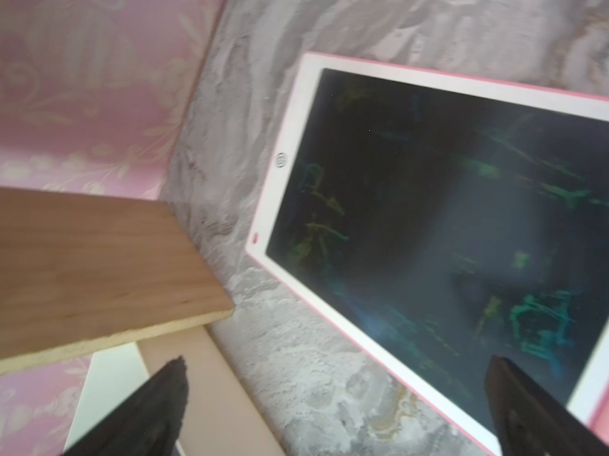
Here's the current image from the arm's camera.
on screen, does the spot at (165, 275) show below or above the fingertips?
Above.

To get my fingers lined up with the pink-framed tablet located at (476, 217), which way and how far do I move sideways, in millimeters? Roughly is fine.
right by 86

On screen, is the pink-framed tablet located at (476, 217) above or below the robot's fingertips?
Above.

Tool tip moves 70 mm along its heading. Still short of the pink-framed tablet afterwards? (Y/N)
Y.

